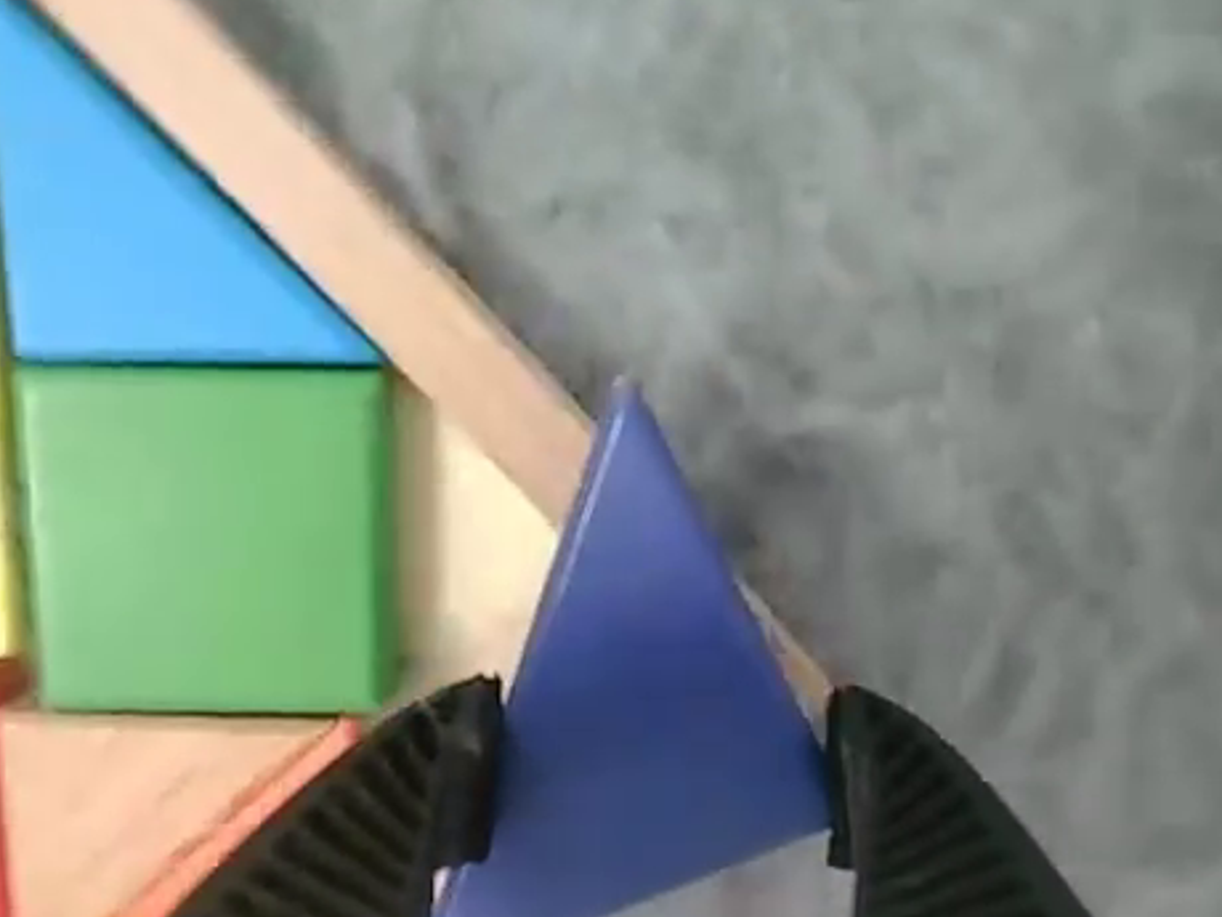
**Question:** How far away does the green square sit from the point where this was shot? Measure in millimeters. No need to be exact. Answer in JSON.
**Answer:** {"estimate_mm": 123}

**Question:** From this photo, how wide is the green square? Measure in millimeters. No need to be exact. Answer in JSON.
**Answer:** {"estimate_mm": 36}

